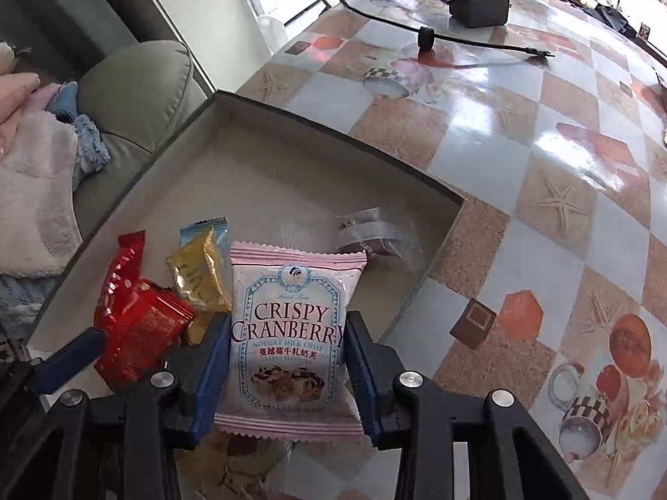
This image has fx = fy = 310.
Q: Can I get the width of the gold snack packet at (195, 264), in centimeters?
A: 2.8 centimetres
Q: How far does the camera sit from the small red packet at (155, 317), in centimeters?
A: Maybe 14.9 centimetres.
Q: What depth would a depth sensor at the camera report for the gold snack packet at (195, 264), in centimeters?
A: About 17.3 centimetres.
